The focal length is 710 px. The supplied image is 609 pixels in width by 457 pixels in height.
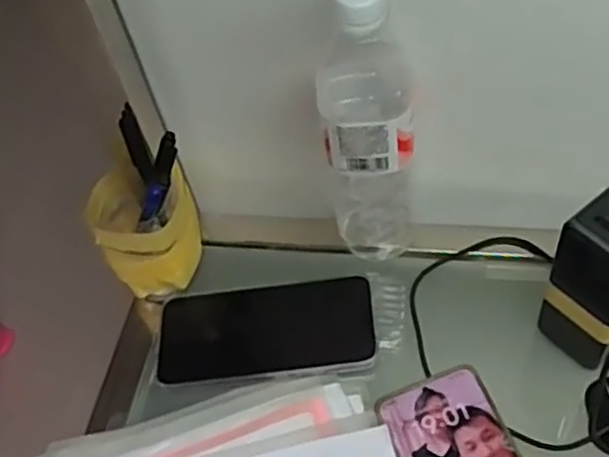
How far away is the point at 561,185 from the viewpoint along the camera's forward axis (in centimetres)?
58.4

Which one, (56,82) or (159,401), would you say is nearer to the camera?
(159,401)

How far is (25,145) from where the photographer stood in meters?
1.587

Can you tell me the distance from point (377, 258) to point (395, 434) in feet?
0.523

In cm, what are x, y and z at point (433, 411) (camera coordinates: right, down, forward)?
(8.8, 12.5, 47.3)

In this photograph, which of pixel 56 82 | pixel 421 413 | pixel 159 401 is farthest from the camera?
pixel 56 82

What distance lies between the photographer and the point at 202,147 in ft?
1.922

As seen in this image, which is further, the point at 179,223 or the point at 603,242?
the point at 179,223

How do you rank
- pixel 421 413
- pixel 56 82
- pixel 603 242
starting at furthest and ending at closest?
1. pixel 56 82
2. pixel 421 413
3. pixel 603 242

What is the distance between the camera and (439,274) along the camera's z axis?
0.559 metres

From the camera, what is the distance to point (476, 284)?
0.563m

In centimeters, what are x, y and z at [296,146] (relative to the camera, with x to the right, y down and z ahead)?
(-0.6, -7.0, 61.9)

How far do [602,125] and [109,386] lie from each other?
43.5 centimetres

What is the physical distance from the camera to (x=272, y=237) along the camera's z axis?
2.062 feet

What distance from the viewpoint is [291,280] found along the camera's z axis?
0.591 meters

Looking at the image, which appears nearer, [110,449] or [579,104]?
[110,449]

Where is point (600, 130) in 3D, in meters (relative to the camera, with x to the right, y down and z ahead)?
(0.239, -0.079, 0.565)

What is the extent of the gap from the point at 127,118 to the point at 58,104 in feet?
3.865

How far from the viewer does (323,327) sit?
0.658m

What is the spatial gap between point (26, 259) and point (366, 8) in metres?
1.351

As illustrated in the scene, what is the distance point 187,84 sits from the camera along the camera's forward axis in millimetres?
555

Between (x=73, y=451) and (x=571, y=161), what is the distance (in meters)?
0.439

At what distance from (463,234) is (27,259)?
1242 millimetres
